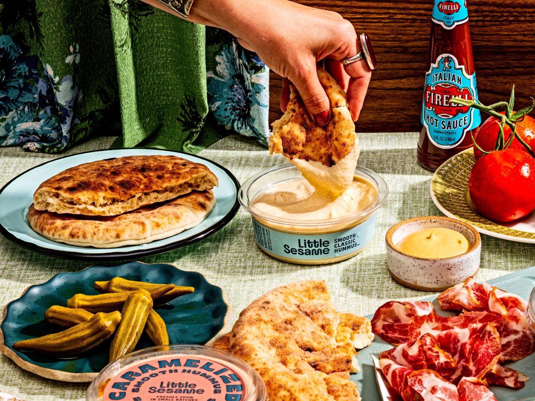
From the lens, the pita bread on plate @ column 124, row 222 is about 112.7cm away.
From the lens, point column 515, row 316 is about 103.2cm away.
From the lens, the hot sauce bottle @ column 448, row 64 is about 126.3cm away.
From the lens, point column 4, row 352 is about 100.4cm away.
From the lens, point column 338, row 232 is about 113.5cm away.
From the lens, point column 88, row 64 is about 137.3cm away.
